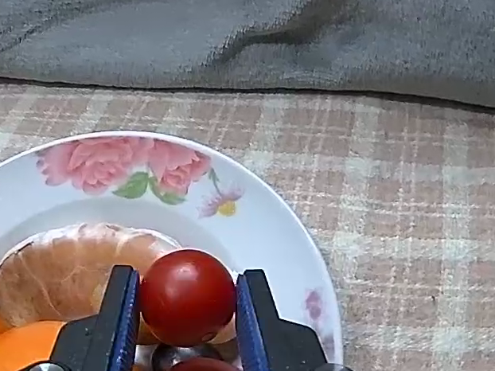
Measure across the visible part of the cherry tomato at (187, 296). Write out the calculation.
Physical span ≈ 2.5 cm
Endpoints: (187, 249), (187, 346)
Span in pixels = 346 − 249 = 97 px
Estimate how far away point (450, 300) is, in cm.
16.2
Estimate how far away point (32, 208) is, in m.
0.204
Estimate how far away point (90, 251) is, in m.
0.174
